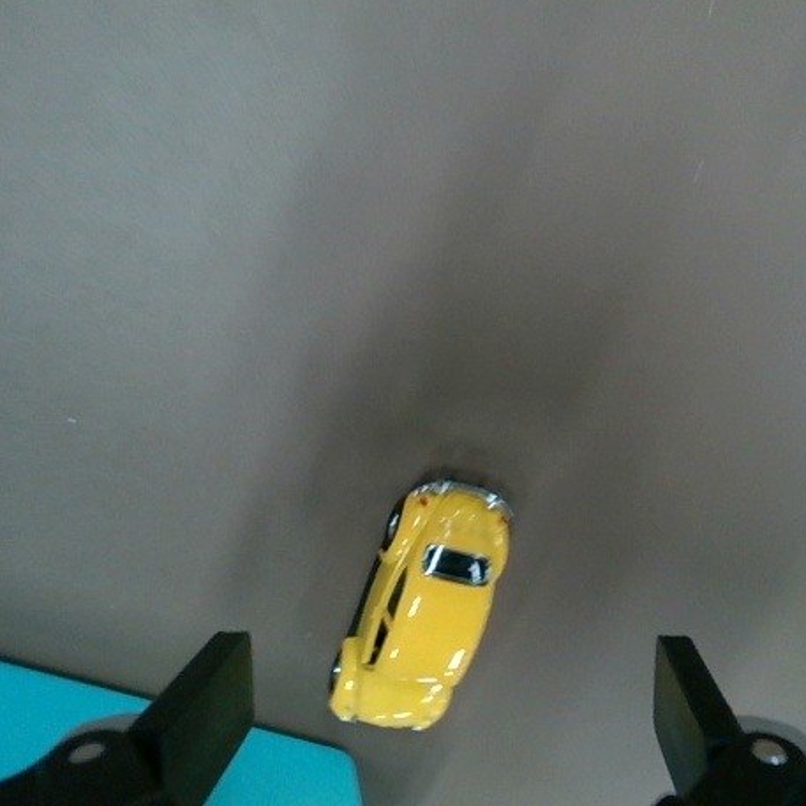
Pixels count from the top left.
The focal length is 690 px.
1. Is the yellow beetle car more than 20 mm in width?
yep
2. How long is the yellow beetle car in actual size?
about 93 mm
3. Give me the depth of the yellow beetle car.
about 236 mm
